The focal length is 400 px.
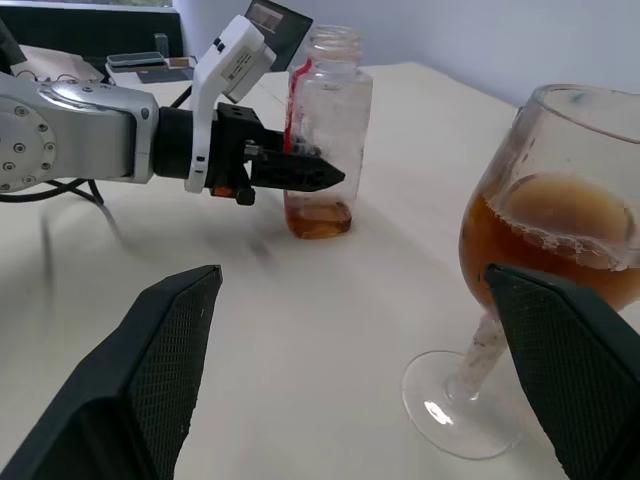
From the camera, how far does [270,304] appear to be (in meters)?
0.290

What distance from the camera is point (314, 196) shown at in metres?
0.332

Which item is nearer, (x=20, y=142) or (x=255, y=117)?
(x=20, y=142)

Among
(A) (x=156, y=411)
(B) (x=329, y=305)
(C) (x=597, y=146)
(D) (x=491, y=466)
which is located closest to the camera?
(A) (x=156, y=411)

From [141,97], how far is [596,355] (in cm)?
29.0

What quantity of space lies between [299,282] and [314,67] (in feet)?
0.531

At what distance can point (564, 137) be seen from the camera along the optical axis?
0.418ft

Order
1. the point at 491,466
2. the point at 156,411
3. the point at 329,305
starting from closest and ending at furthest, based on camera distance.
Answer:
the point at 156,411
the point at 491,466
the point at 329,305

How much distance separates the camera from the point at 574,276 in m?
0.138

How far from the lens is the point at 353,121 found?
0.306 m

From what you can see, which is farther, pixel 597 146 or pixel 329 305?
pixel 329 305

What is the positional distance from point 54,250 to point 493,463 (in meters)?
0.344

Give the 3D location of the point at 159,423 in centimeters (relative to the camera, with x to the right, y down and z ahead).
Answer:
(-2.6, 3.0, 6.5)

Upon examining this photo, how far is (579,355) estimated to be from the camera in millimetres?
68

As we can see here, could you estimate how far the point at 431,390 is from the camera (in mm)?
247

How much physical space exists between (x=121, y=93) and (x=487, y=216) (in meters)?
0.247

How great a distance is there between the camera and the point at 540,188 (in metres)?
0.139

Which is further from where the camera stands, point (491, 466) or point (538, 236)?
point (491, 466)

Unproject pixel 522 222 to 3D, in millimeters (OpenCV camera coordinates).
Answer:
(76, -7, 144)

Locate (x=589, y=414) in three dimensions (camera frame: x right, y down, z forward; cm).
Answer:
(4.6, 2.9, 6.5)

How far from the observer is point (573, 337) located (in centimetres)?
7.0

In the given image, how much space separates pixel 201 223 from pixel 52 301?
130 mm

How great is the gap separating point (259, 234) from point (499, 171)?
234 mm
